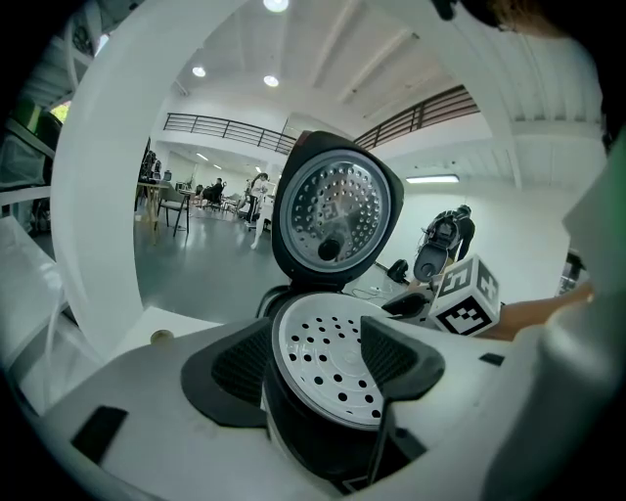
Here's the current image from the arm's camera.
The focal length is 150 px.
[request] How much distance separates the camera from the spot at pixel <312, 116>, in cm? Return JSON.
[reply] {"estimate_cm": 453.5}
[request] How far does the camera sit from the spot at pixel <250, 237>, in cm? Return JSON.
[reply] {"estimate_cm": 290.8}
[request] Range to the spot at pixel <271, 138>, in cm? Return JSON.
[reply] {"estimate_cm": 465.0}
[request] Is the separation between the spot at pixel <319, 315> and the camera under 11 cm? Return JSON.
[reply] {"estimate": false}
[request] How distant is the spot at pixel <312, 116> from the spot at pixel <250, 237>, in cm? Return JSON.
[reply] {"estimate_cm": 521.9}
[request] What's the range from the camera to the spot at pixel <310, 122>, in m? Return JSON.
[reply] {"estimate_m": 4.708}
